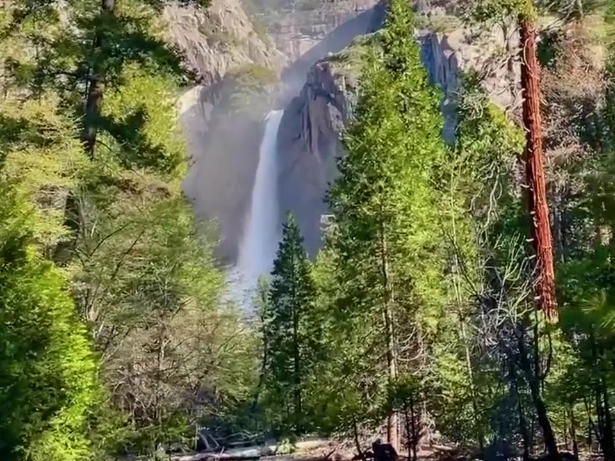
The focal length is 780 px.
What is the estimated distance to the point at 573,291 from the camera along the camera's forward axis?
7.13m

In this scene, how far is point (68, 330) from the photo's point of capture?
25.2 ft

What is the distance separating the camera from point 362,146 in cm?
1160

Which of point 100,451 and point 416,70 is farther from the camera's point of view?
point 416,70

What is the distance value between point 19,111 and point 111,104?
5.65 m

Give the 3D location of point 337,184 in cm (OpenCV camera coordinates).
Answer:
(47, -72, 1215)

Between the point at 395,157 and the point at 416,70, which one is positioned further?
the point at 416,70

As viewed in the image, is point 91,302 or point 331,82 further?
point 331,82

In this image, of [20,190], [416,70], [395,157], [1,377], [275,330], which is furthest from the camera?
[275,330]

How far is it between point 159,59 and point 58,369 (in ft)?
11.7

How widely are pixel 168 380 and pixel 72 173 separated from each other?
214 inches

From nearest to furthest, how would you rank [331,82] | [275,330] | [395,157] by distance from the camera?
[395,157], [275,330], [331,82]

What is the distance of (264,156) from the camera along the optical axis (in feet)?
219

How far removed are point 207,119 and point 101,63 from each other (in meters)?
64.4

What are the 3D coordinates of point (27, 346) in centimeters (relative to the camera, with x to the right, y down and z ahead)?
(-254, 105, 715)

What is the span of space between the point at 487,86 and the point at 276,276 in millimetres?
22631

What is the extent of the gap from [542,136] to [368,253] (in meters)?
3.43

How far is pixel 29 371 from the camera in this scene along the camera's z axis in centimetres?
708

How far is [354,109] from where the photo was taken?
12.9 metres

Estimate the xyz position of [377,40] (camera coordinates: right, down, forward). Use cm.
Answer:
(130, -352, 1429)

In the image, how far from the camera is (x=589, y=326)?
586 cm

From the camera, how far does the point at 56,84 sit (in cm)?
888

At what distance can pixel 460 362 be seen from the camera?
9440mm
